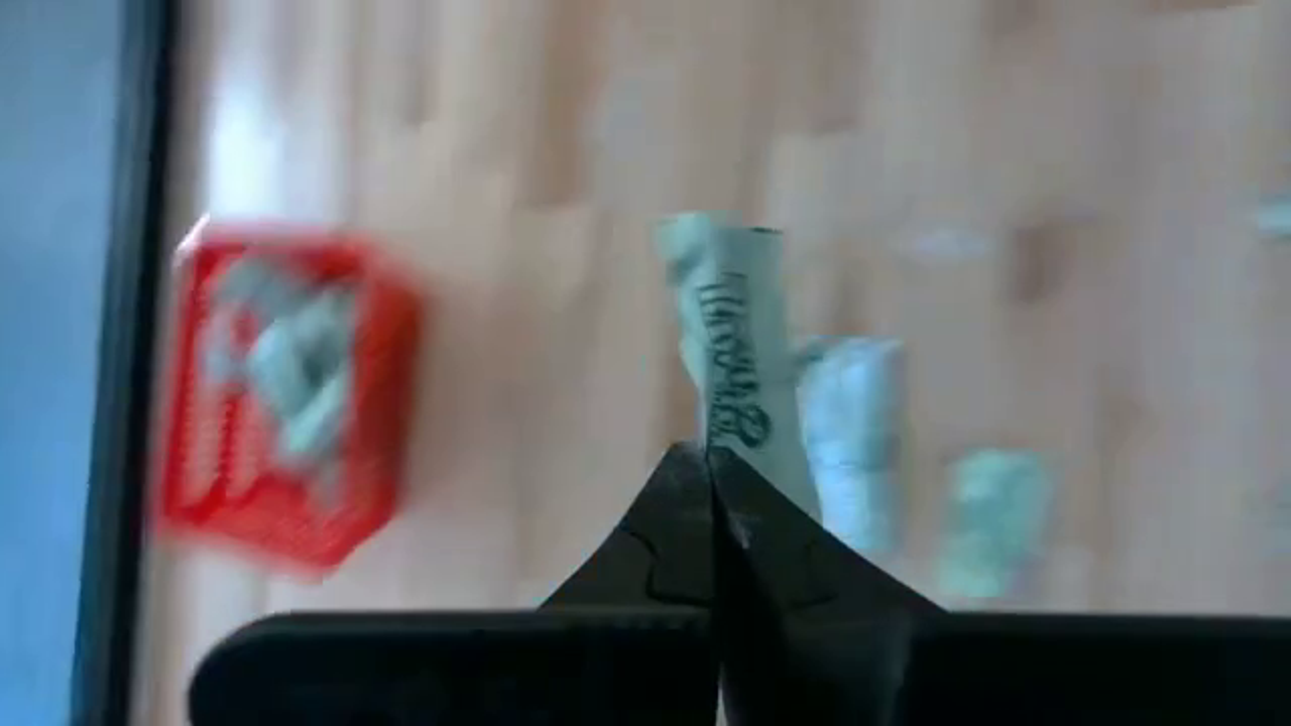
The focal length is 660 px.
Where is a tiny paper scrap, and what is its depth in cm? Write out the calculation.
Pixel: (1001, 482)
Endpoints: (987, 598), (1006, 450)
Size in the image = √((1006 − 987)² + (598 − 450)²) = 149 px
Real size ≈ 6.0 cm
Depth = focal length × real size / size in the image = 660 × 6.0 / 149 = 26.6 cm
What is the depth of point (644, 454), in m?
0.303
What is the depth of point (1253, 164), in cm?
24.0
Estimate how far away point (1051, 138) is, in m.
0.260
